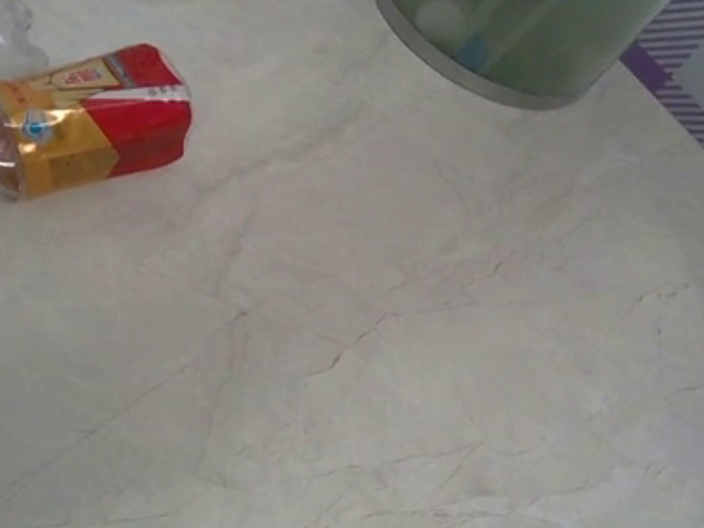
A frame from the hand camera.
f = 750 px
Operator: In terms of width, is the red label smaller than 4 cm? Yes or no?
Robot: no
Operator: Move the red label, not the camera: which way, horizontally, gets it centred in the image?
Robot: right
